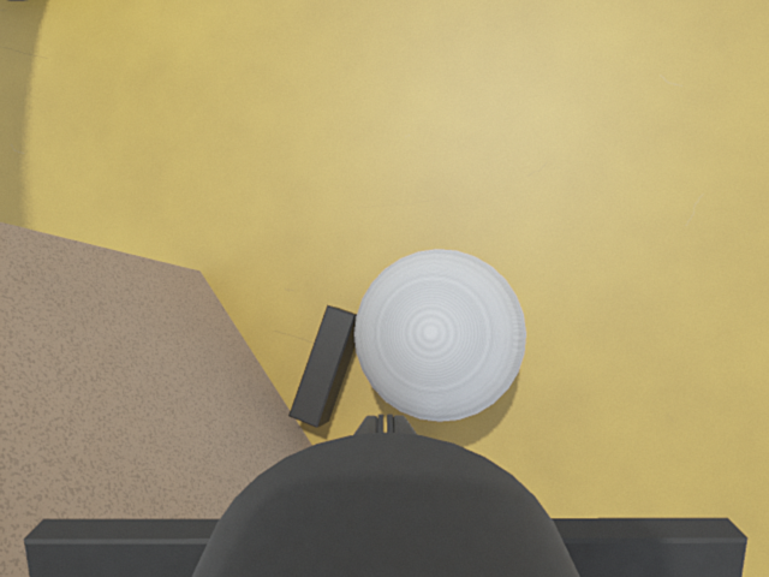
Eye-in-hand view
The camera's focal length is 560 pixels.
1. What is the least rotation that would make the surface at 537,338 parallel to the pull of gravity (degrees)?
Approx. 90°
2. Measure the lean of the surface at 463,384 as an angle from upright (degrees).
Approx. 53°
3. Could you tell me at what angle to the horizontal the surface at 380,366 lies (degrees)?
Approx. 43°
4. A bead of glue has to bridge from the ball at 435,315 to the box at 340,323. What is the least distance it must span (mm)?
Approx. 7 millimetres
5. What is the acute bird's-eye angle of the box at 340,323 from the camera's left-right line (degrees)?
Approx. 71°
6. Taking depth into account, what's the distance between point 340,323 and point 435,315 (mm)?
Approx. 64 millimetres
